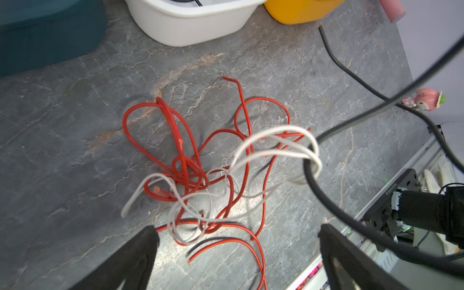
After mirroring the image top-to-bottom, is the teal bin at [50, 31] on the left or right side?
Left

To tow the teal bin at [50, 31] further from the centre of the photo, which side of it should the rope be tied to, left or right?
Left

